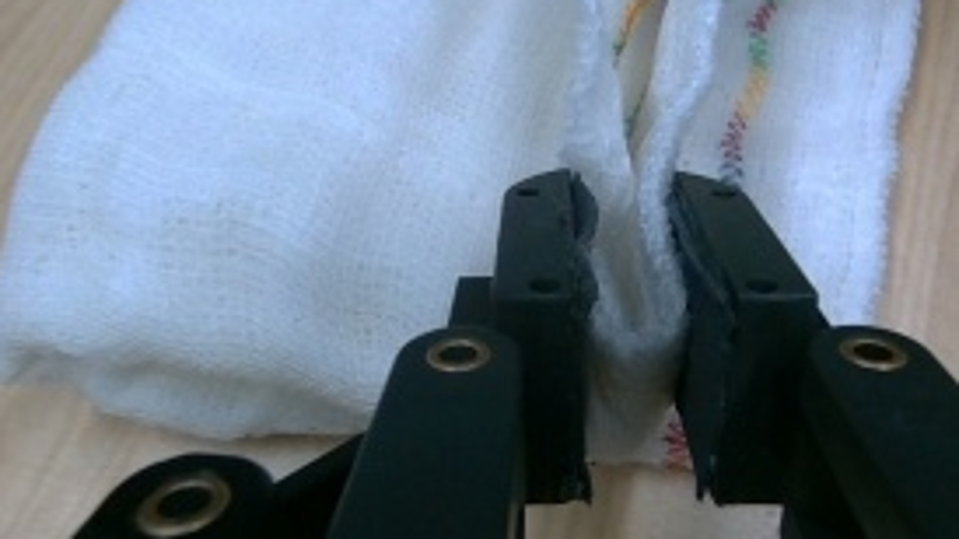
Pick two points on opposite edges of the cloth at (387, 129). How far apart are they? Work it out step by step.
Actual size ≈ 14.1 cm
Edge pixels: (52, 111), (894, 158)
Size in pixels = √((894 - 52)² + (158 - 111)²) = 843 px
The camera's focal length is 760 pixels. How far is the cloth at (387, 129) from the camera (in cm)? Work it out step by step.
Depth = focal length · actual size / size in pixels = 760 · 14.1 / 843 = 12.7 cm
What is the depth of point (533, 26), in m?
0.127
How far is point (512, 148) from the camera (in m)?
0.112
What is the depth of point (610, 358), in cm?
9.1
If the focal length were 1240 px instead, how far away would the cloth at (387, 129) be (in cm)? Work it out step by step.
Depth = focal length · actual size / size in pixels = 1240 · 14.1 / 843 = 20.7 cm
